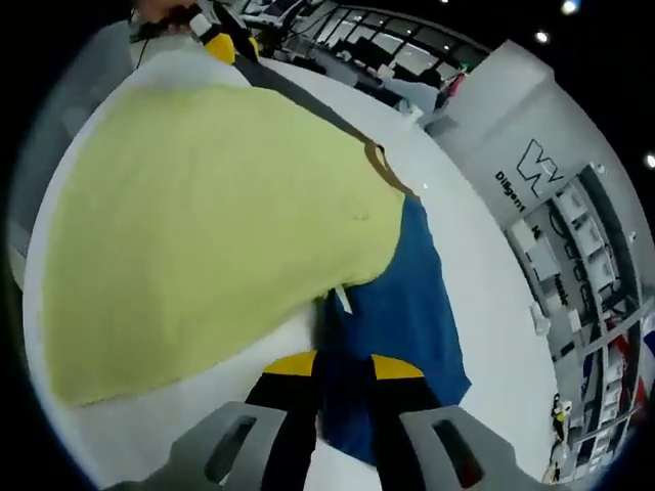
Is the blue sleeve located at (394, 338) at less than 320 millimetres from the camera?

yes

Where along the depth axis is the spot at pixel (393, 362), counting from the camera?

The depth is 99 millimetres.

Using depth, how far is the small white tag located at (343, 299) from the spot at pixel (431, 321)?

Approximately 98 millimetres.

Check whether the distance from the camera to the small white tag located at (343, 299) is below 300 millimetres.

yes

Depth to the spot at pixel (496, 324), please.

Maybe 291 millimetres.

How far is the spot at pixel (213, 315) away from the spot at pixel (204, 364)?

I get 29 millimetres.

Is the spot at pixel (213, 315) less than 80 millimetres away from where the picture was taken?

no

